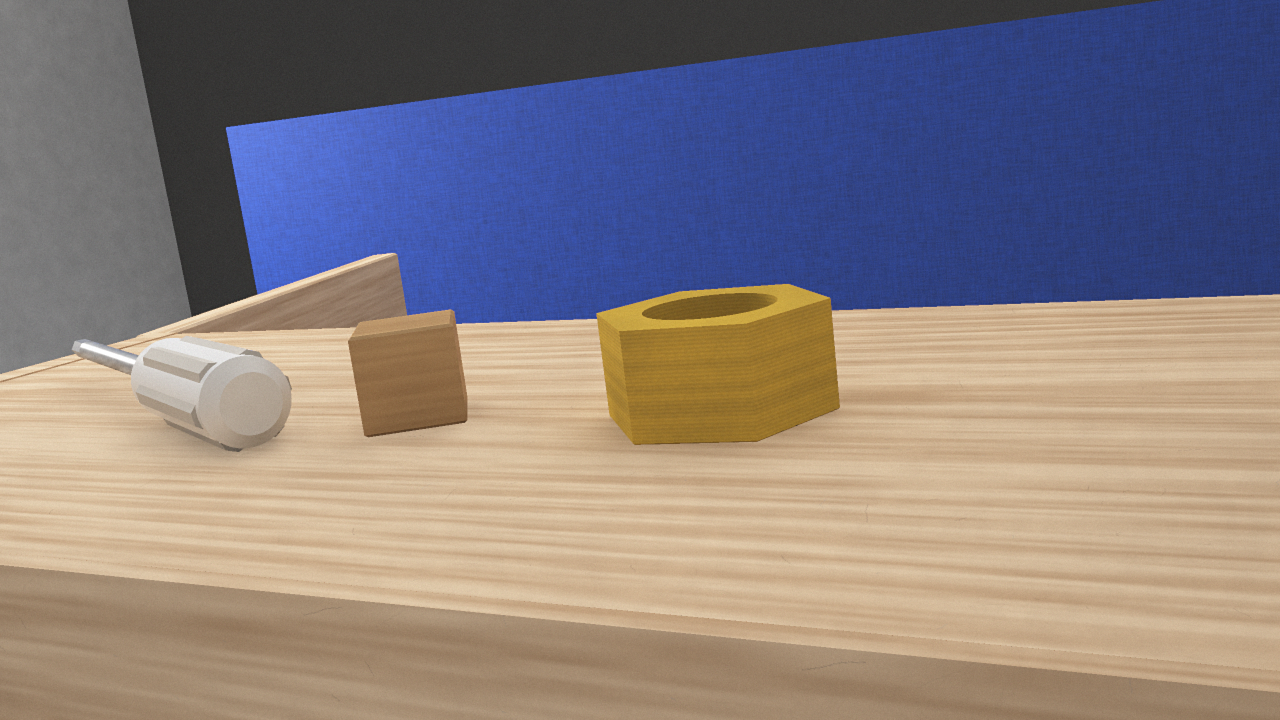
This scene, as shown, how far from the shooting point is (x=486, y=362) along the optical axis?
0.948 ft

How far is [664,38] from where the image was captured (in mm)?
3924

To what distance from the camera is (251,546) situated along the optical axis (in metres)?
0.171

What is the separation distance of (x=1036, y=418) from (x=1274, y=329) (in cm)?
7.4

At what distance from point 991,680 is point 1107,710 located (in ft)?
0.035

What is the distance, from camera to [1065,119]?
0.821 meters

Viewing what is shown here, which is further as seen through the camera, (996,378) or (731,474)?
(996,378)

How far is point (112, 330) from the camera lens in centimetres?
462.2

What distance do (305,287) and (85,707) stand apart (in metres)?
0.361

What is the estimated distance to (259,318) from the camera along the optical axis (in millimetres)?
478

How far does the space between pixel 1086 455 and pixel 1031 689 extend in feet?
0.215

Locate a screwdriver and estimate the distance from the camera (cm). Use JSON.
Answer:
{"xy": [204, 388], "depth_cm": 22.1}

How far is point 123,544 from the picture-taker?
17.9 centimetres

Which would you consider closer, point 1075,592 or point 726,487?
point 1075,592

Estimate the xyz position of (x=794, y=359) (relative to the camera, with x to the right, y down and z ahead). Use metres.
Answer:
(0.027, 0.000, 0.197)

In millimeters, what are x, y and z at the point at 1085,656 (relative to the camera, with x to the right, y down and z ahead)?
(43, 28, 110)

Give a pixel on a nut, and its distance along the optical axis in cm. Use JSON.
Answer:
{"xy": [719, 364], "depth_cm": 19.1}

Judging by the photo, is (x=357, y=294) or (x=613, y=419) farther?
(x=357, y=294)

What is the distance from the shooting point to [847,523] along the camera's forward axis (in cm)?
15.1
